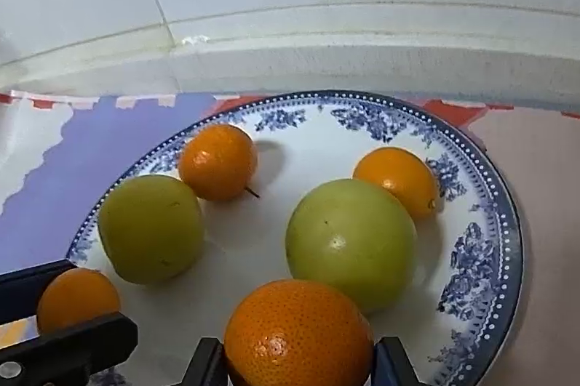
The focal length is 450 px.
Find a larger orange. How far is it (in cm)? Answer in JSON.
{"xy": [298, 343], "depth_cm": 10.3}
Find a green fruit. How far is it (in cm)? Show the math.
Location: (351, 235)
Opposite edges: (294, 210), (413, 269)
Size in the image = √((413 − 294)² + (269 − 210)²) = 133 px
Actual size ≈ 4.7 cm
Distance = focal length × actual size ÷ size in the image = 450 × 4.7 ÷ 133 = 15.9 cm
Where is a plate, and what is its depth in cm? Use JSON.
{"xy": [452, 320], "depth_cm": 15.1}
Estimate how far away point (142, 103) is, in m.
0.32
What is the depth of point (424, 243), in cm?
18.1
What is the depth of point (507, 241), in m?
0.16
